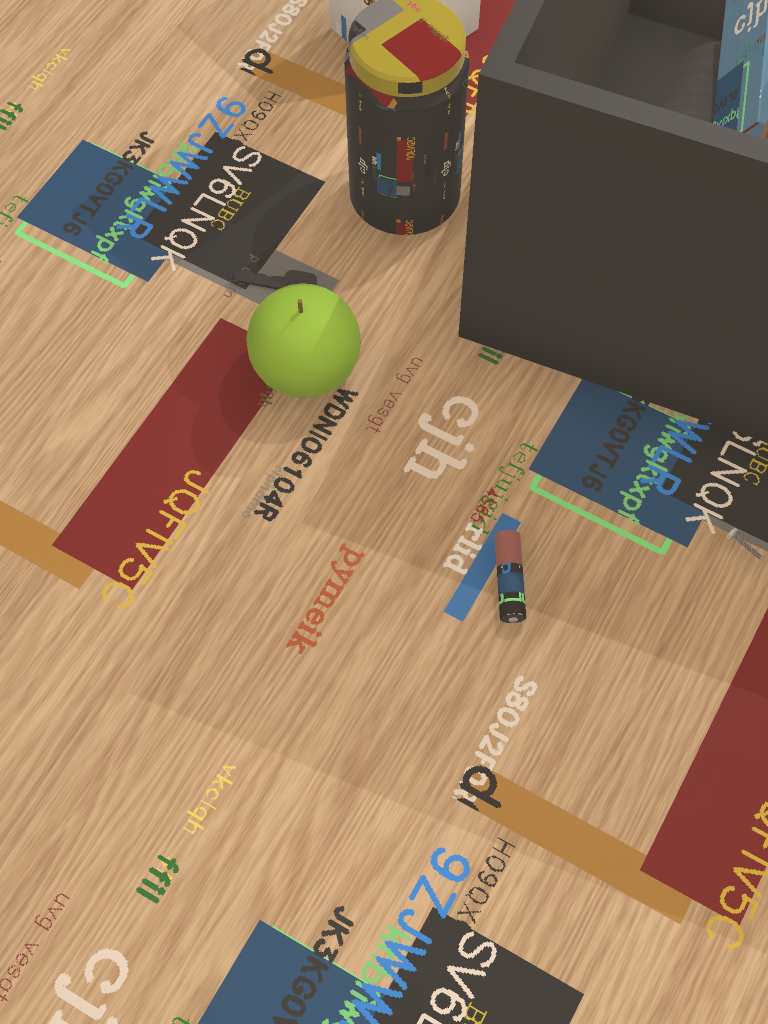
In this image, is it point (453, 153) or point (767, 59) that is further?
point (453, 153)

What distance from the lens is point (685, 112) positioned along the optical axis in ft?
2.704

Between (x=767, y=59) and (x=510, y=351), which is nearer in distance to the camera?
(x=767, y=59)

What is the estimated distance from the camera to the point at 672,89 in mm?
848

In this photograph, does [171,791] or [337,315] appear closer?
[171,791]

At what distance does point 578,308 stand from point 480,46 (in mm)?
270

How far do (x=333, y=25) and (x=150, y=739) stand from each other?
1.653ft

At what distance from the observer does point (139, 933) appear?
0.696 m

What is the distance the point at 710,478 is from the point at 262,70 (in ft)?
1.338

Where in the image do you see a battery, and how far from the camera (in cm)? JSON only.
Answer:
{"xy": [510, 576], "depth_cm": 76.4}

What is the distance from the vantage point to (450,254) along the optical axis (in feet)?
2.870

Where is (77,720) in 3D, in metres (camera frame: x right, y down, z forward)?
(-0.162, 0.110, 0.744)

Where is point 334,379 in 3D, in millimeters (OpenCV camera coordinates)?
(-28, -75, 798)

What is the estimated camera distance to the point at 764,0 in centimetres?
78.7

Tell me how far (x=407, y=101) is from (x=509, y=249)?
0.334ft

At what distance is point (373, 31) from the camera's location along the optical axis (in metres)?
0.773

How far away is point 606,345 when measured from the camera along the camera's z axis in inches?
31.33

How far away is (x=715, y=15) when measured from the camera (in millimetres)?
934
